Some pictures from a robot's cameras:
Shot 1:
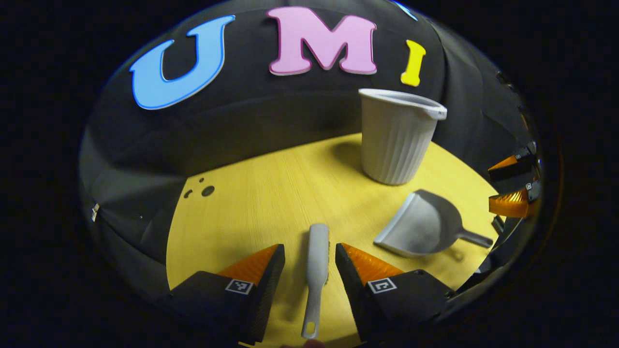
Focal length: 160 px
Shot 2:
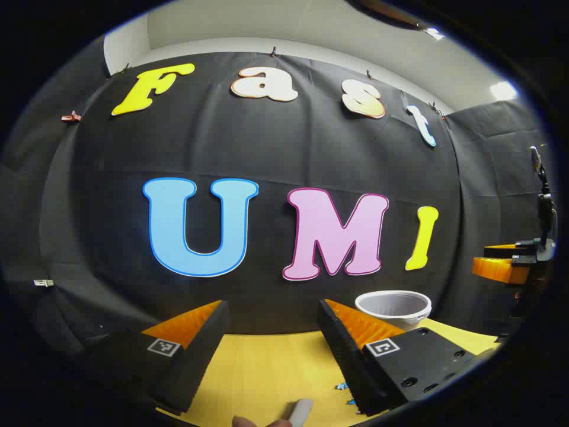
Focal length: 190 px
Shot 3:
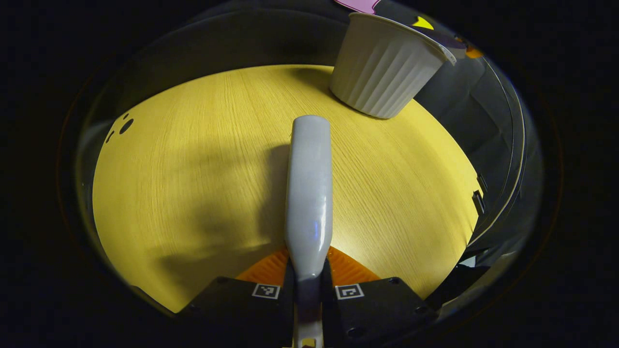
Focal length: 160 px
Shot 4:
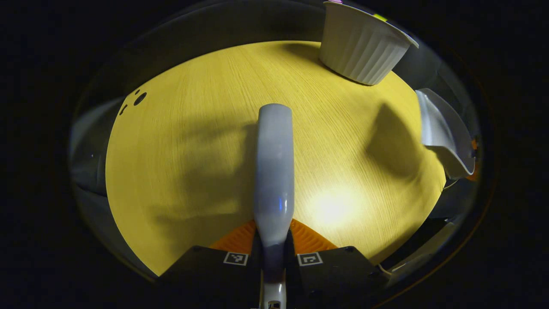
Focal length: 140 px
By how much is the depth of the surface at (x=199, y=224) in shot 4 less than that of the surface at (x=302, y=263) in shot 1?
11.0 cm
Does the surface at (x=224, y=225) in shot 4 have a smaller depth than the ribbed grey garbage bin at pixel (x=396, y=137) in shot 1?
yes
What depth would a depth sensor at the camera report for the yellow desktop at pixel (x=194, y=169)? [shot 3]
14.1 cm
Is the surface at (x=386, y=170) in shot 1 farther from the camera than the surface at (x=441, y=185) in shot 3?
yes
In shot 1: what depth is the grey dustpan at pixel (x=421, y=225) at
26.0 cm
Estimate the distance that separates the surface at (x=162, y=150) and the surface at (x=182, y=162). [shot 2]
5.8 cm
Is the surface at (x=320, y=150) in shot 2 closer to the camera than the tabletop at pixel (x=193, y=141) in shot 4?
no
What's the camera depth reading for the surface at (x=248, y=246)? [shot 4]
8.5 cm
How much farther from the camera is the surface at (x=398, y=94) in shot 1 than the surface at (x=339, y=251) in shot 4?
25.3 cm
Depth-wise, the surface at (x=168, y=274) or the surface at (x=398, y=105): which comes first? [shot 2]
the surface at (x=168, y=274)
